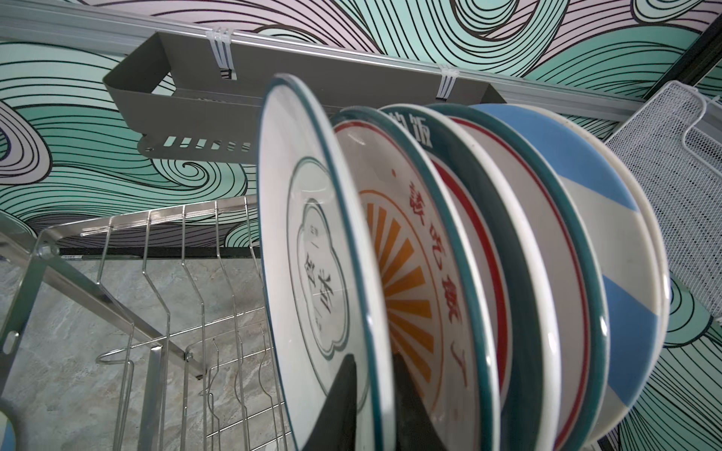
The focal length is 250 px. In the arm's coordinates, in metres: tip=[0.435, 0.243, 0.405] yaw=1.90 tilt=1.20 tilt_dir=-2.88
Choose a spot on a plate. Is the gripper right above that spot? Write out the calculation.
Plate: pixel (304, 260)
Going straight down, the gripper lands at: (368, 366)
Offset right in the picture ≈ -0.034 m
Offset up in the picture ≈ 0.064 m
Picture right, in the arm's axes = (cos(yaw), sin(yaw)) = (cos(1.90), sin(1.90)) = (-0.323, 0.946)
Picture up, in the arm's axes = (-sin(yaw), cos(yaw)) = (-0.946, -0.323)
Move = offset right · picture right + offset up · picture up = -0.034 · (-0.323, 0.946) + 0.064 · (-0.946, -0.323) = (-0.050, -0.053) m
Target = tip + move = (0.435, 0.243) + (-0.050, -0.053) = (0.385, 0.190) m
Length of the move = √((-0.050)² + (-0.053)²) = 0.073 m
Lined up (within 0.02 m)? 0.073 ≥ 0.02, so no
